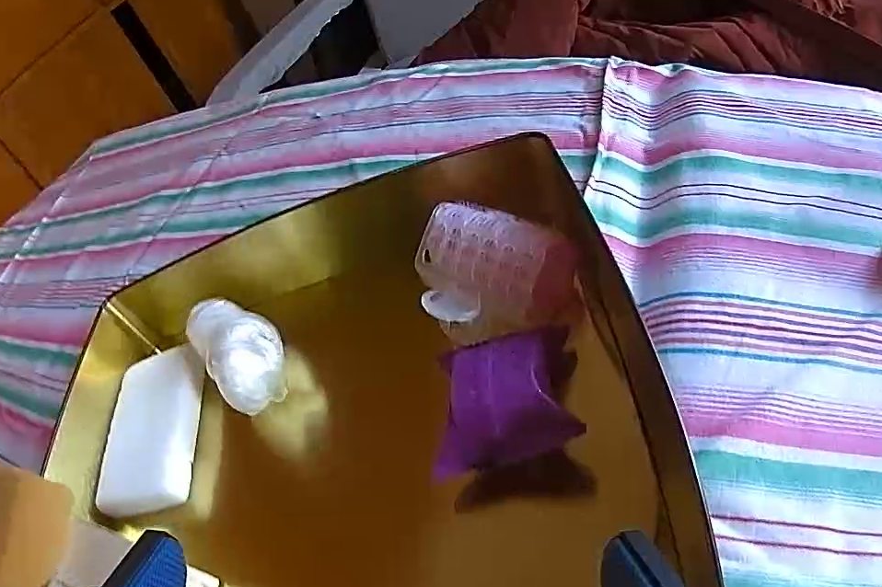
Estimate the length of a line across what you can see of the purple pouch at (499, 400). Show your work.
True span ≈ 4.7 cm
Endpoints: (486, 340), (513, 463)
Span in the image = √((513 - 486)² + (463 - 340)²) = 126 px
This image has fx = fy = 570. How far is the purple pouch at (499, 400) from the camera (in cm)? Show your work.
Depth = focal length × true span / span in the image = 570 × 4.7 / 126 = 21.3 cm
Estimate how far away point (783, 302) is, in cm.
20.9
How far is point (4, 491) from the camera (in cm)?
18.5
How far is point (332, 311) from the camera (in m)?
0.306
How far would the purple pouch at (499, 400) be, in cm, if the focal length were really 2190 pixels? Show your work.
Depth = focal length × true span / span in the image = 2190 × 4.7 / 126 = 81.7 cm
